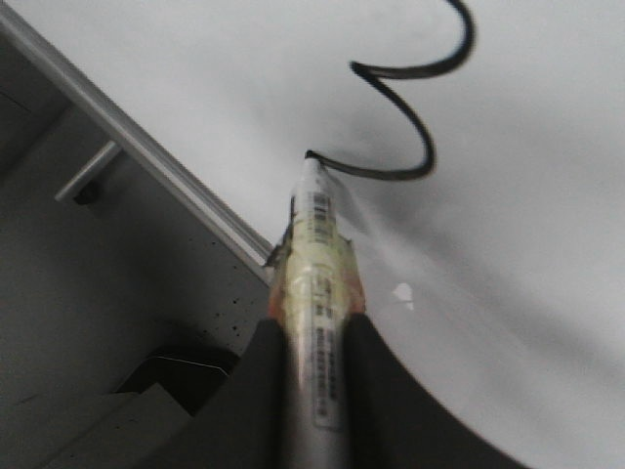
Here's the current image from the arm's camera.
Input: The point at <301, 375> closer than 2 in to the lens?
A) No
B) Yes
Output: A)
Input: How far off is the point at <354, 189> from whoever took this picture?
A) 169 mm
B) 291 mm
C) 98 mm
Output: A)
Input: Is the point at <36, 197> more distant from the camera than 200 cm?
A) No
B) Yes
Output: A)
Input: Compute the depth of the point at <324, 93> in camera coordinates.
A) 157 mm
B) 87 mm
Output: A)
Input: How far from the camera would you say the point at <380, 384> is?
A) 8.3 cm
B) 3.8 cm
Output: A)
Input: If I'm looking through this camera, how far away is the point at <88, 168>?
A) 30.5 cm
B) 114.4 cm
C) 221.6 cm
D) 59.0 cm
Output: B)
